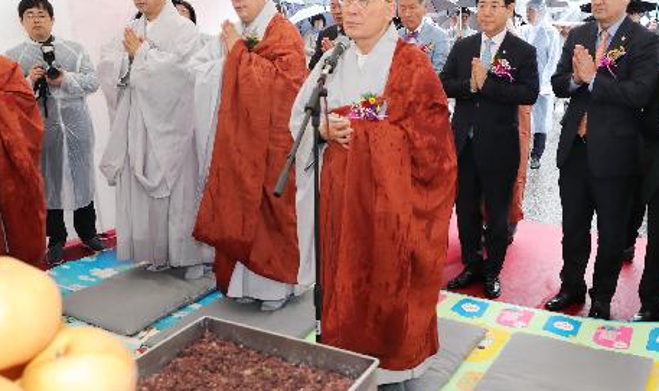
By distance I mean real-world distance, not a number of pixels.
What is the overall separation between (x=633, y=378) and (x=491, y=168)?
1510mm

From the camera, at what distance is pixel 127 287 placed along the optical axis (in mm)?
4277

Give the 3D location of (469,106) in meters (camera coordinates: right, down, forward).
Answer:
(0.89, -0.57, 4.03)

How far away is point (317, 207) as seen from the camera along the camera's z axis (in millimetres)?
2311

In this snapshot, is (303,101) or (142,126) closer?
(303,101)

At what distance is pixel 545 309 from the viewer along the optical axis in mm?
3882

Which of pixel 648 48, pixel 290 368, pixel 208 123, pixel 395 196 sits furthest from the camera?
pixel 208 123

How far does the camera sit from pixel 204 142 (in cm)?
400

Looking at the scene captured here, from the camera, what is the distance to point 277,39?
361 cm

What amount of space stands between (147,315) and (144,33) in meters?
1.75

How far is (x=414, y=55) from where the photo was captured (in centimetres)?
267

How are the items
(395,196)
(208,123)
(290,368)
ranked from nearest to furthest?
(290,368), (395,196), (208,123)

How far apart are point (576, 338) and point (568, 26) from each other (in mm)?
10117

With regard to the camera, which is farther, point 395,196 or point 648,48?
point 648,48

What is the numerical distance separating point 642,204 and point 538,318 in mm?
941

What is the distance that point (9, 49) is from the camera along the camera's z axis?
451 cm

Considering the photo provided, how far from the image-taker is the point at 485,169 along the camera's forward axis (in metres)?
4.00

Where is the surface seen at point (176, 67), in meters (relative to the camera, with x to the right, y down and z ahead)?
(-0.94, -0.79, 4.06)

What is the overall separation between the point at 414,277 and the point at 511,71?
1729 millimetres

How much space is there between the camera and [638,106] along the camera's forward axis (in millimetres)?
3319

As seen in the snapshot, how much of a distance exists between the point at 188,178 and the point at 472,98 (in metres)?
1.91

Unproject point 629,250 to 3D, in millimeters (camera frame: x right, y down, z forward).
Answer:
(2211, 404, 4578)

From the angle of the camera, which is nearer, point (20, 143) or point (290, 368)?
point (290, 368)
